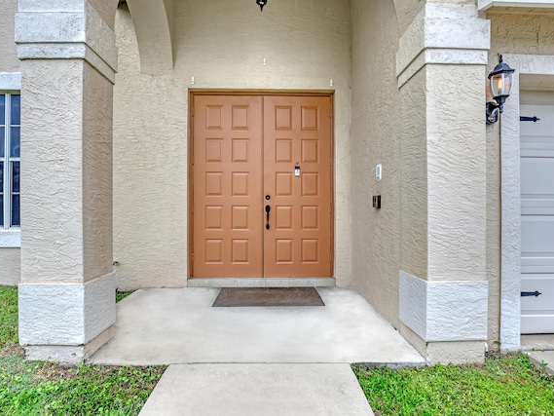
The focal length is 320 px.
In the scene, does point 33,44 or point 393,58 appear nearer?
point 33,44

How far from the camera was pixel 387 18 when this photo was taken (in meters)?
3.16

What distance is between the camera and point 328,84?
4.45m

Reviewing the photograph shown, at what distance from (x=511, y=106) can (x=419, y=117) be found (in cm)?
78

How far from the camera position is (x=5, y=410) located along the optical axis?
1.78 m

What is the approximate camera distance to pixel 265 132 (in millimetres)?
4486

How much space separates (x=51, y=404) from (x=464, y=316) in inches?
108

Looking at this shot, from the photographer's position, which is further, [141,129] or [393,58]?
[141,129]

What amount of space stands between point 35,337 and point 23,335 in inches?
3.5

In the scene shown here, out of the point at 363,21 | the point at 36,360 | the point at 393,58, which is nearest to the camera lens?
the point at 36,360

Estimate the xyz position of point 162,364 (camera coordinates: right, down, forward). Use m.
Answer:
(-0.81, 1.10, 2.26)

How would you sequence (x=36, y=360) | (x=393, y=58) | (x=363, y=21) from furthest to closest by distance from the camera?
(x=363, y=21)
(x=393, y=58)
(x=36, y=360)

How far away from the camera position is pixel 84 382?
2.06m

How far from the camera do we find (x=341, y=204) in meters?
4.46

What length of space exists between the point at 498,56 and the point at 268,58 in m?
2.73

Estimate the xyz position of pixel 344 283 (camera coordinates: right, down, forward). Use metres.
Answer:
(0.92, 1.04, 4.44)

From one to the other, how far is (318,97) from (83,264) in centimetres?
359

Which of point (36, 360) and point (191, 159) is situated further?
point (191, 159)

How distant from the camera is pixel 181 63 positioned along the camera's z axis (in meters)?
4.32

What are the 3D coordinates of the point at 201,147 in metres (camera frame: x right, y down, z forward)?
(-1.05, -0.83, 4.46)

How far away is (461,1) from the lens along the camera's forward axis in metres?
2.42

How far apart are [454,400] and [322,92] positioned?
379 cm

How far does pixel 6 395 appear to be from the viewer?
6.25ft
